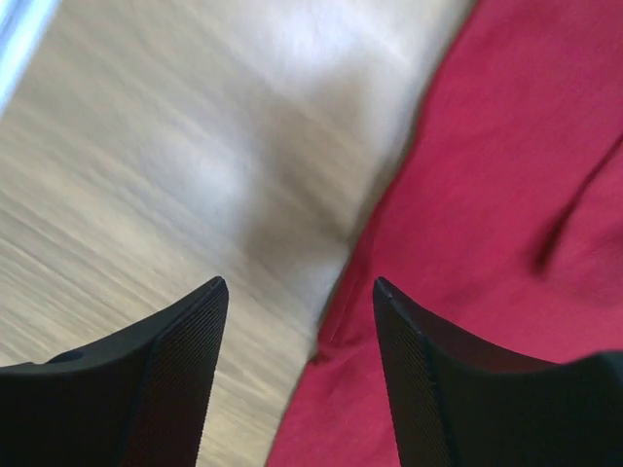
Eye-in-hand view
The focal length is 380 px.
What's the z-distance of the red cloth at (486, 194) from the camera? 15.4 centimeters
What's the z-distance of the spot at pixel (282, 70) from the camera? 14.4 centimeters
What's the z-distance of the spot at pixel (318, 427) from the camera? 19.9 centimeters
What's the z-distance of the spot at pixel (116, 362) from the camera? 7.0 centimeters
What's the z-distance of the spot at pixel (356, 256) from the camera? 16.7 centimeters
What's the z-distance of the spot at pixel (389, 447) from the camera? 20.2 centimeters
